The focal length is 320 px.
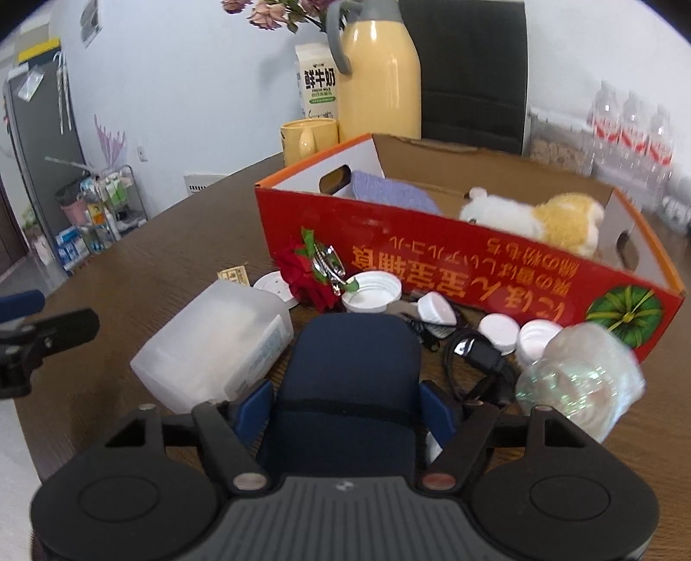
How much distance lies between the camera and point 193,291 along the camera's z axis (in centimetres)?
26.6

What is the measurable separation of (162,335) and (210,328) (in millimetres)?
34

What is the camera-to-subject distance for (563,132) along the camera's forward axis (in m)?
0.368

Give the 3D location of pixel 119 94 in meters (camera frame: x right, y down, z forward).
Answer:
(-1.172, -1.125, 1.052)

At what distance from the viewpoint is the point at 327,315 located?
0.556 feet

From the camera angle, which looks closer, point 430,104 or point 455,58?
point 455,58

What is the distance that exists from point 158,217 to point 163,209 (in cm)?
127.3

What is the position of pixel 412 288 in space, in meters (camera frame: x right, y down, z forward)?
(0.048, -0.017, 0.230)

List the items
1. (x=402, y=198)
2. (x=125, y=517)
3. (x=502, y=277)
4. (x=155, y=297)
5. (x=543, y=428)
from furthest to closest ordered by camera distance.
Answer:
(x=402, y=198) > (x=155, y=297) > (x=502, y=277) > (x=543, y=428) > (x=125, y=517)

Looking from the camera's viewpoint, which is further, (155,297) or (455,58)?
(455,58)

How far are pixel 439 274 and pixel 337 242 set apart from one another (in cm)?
7.8

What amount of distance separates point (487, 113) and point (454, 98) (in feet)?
0.217

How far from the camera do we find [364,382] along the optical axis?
13.4 centimetres

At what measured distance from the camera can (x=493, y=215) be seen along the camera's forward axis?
224 mm

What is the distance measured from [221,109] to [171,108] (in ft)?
1.101

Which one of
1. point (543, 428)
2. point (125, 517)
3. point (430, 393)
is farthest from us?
point (430, 393)

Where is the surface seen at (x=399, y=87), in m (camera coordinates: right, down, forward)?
(0.080, -0.337, 0.393)

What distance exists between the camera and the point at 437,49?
413 millimetres

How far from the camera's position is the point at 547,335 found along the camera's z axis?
17.8 cm

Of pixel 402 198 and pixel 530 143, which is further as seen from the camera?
pixel 530 143

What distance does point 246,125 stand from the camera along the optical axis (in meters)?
0.859

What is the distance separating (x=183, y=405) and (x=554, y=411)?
0.158 meters

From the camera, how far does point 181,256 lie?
31.6 cm
